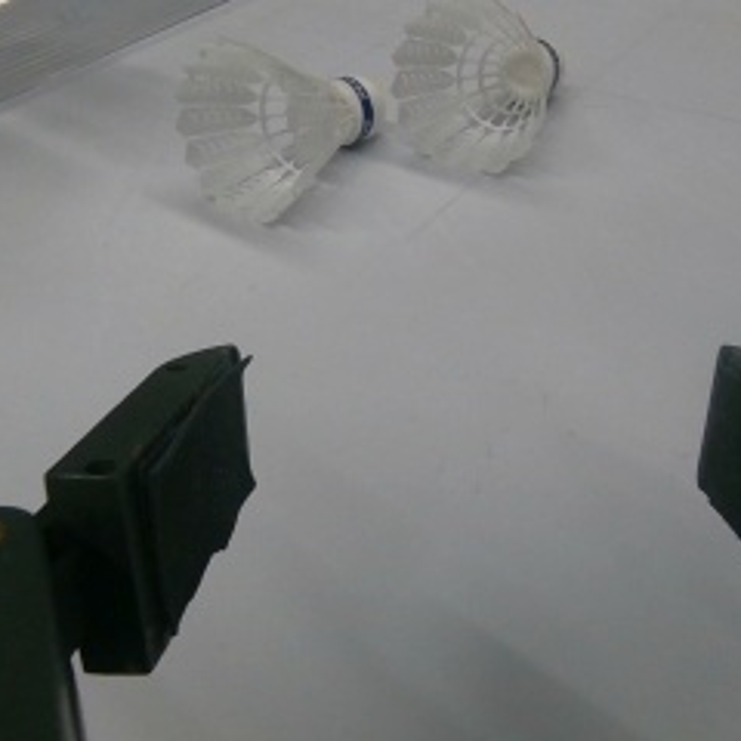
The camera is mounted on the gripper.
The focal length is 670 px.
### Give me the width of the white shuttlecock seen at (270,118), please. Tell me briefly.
56mm, roughly.

